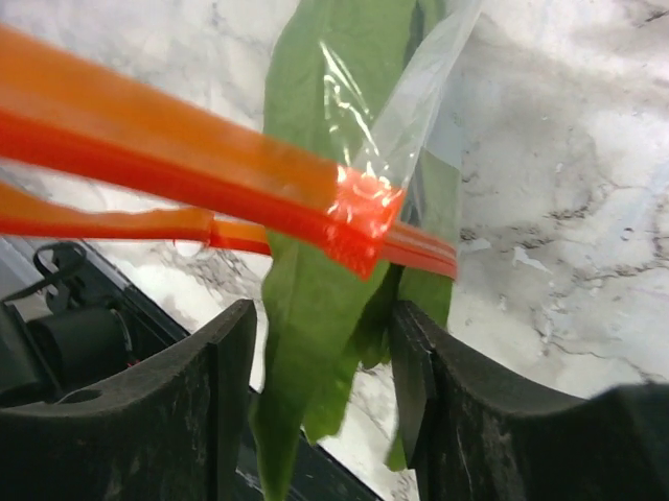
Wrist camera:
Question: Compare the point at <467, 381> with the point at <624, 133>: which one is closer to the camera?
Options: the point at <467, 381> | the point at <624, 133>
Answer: the point at <467, 381>

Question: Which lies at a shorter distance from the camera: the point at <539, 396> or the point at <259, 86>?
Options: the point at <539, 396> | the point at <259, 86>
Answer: the point at <539, 396>

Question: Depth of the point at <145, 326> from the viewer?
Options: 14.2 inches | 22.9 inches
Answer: 14.2 inches

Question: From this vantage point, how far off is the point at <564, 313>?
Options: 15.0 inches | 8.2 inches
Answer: 8.2 inches

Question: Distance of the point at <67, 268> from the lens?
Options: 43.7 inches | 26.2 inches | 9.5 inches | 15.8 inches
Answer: 15.8 inches

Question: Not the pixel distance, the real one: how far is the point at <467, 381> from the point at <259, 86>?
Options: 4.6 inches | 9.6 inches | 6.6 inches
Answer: 9.6 inches

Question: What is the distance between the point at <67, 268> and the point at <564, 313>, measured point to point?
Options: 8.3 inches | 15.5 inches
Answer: 15.5 inches

